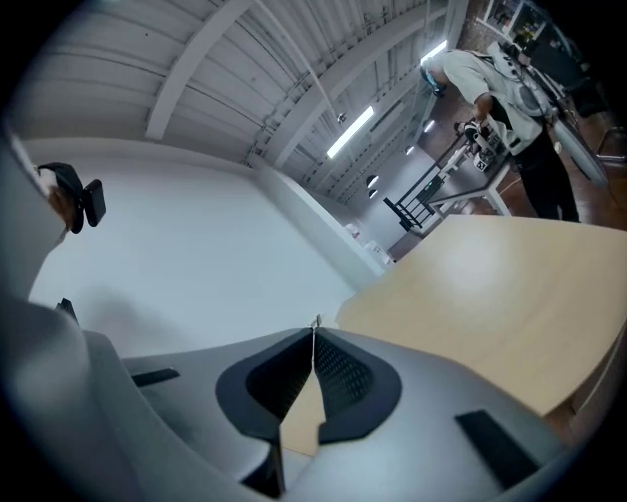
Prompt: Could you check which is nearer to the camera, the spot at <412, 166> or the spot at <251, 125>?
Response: the spot at <251, 125>

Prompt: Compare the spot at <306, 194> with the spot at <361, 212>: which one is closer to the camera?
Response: the spot at <306, 194>

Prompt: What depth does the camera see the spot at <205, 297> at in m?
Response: 0.50 m

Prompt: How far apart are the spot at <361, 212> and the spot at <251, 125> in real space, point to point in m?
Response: 4.01 m

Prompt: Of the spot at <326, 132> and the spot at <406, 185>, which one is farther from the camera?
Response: the spot at <406, 185>

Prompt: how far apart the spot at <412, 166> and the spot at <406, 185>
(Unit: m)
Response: 0.63 m

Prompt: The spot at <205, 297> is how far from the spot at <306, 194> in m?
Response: 1.64 m

